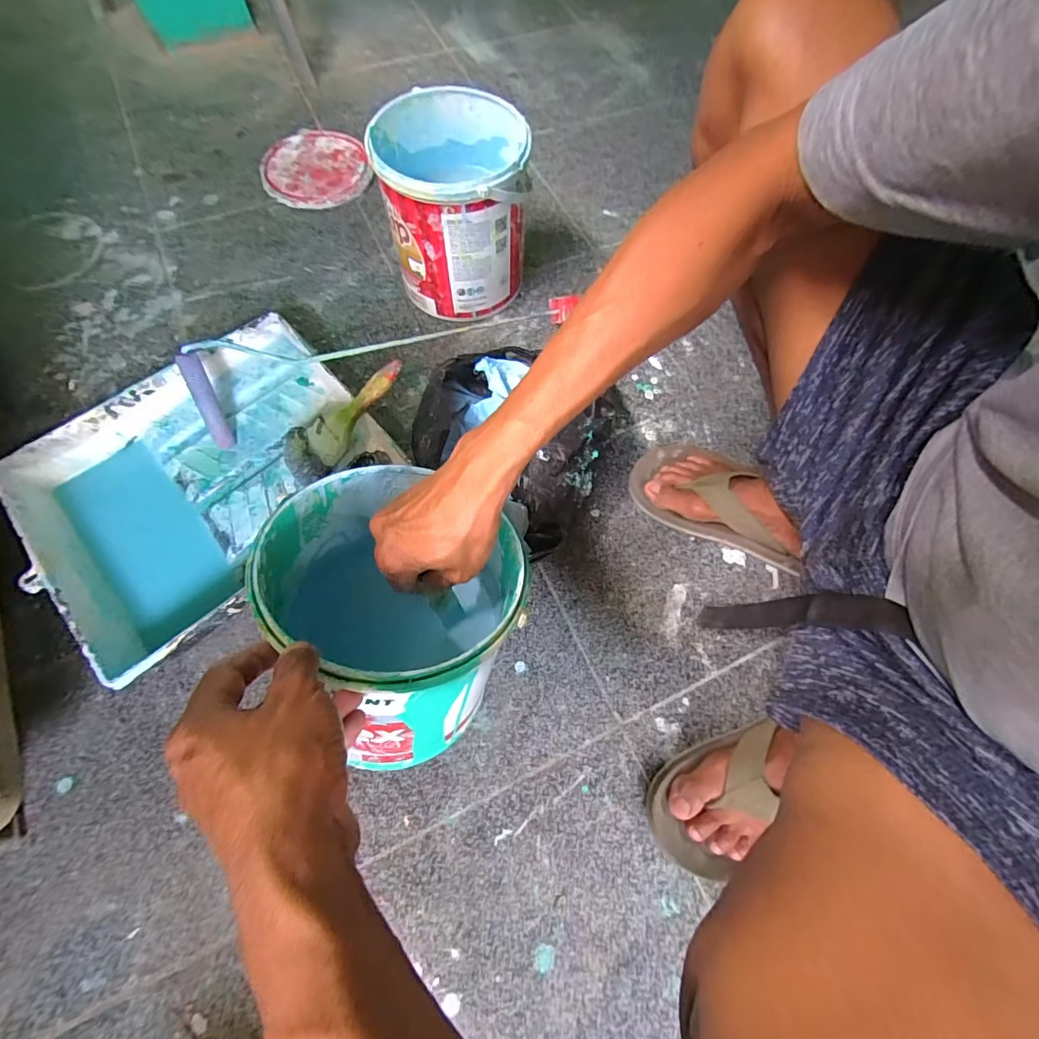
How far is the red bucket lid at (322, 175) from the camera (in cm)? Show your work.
Opposite edges: (260, 172), (372, 172)
Actual size ≈ 18.8 cm
Size in the image = 372 - 260 = 112 px
Focal length ≈ 460 px
Distance from the camera = focal length × actual size / size in the image = 460 × 18.8 / 112 = 77.2 cm
